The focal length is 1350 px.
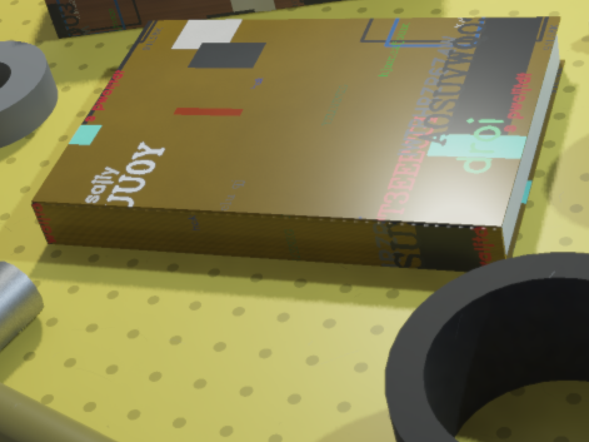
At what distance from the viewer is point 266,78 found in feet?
1.952

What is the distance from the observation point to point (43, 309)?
54.4 cm

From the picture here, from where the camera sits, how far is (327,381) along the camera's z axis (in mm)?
484

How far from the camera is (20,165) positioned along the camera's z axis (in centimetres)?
62.4

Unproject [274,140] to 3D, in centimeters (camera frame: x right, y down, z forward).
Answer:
(-0.8, -3.3, 55.9)

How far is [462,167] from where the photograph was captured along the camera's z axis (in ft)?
1.712

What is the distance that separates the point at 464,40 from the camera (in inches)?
23.05

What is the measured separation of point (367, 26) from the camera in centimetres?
61.0

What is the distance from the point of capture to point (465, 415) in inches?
17.96

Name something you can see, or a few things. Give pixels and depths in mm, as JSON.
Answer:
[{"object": "book", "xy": [314, 142], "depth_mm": 553}]

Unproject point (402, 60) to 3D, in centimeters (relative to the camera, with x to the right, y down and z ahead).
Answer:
(4.6, -6.9, 58.4)
